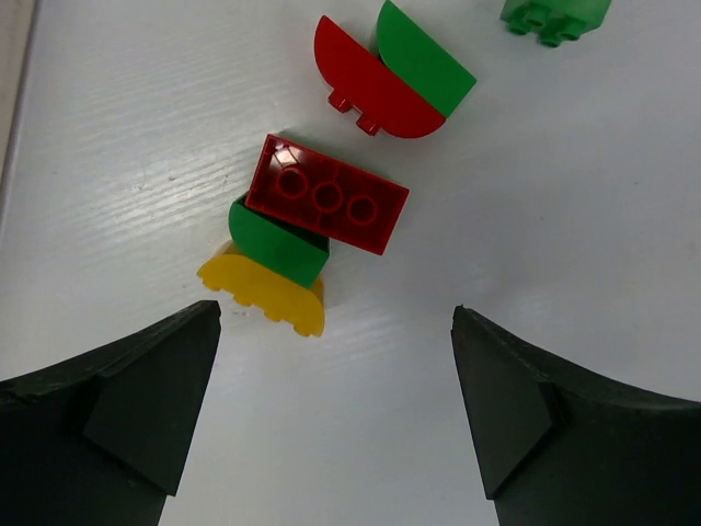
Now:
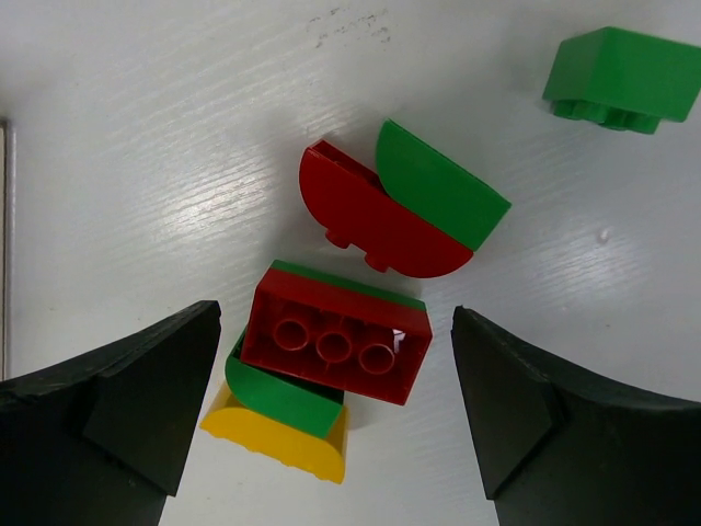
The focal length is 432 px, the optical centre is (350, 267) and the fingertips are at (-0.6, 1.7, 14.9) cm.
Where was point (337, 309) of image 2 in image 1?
[333, 162]
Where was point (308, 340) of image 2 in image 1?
[306, 189]
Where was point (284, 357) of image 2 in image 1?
[283, 205]
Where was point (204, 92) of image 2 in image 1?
out of view
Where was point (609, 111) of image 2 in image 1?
[549, 17]
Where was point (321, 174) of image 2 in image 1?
[334, 38]
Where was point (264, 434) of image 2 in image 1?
[257, 282]
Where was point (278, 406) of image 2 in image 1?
[273, 252]
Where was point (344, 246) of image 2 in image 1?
[345, 107]
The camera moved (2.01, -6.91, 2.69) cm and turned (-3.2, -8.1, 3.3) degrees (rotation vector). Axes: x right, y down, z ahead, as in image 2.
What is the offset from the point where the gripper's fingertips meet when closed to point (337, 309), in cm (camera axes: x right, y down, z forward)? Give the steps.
In image 1: (333, 162)
Lens distortion: small
Corrected for the turn = (333, 162) rotated by (3.2, 8.1, -3.3) degrees = (388, 135)
Shift in y = 135 - 309 = -174 px
Pixels from centre = 135 - 267 = -132 px
Depth = (focal length * move down - pixels from centre * move ahead) / shift = (432 * (-6.91) - (-132) * 2.69) / (-174) = (-2985.12 - (-355.08)) / (-174) = -2630.04 / (-174) = 15.1 cm
Right of the camera = (x - centre x) * depth / focal length = (337 - 350) * 15.1 / 432 = -0.5 cm
Down from the camera = (y - centre y) * depth / focal length = (309 - 267) * 15.1 / 432 = 1.5 cm
Offset = (right, down, depth) - fingertips = (-0.5, 1.5, 15.1) - (-0.6, 1.7, 14.9) = (0.1, -0.2, 0.2) cm
If I closed now, would that point be between the fingertips? yes
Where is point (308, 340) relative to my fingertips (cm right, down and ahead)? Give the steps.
In image 1: (306, 189)
Lens distortion: small
Corrected for the turn = (306, 189) rotated by (3.2, 8.1, -3.3) degrees = (362, 165)
Shift in y = 165 - 340 = -175 px
Pixels from centre = 165 - 267 = -102 px
Depth = (focal length * move down - pixels from centre * move ahead) / shift = (432 * (-6.91) - (-102) * 2.69) / (-175) = (-2985.12 - (-274.38)) / (-175) = -2710.74 / (-175) = 15.5 cm
Right of the camera = (x - centre x) * depth / focal length = (308 - 350) * 15.5 / 432 = -1.5 cm
Down from the camera = (y - centre y) * depth / focal length = (340 - 267) * 15.5 / 432 = 2.6 cm
Offset = (right, down, depth) - fingertips = (-1.5, 2.6, 15.5) - (-0.6, 1.7, 14.9) = (-0.9, 0.9, 0.6) cm
If I closed now, would that point be between the fingertips? maybe
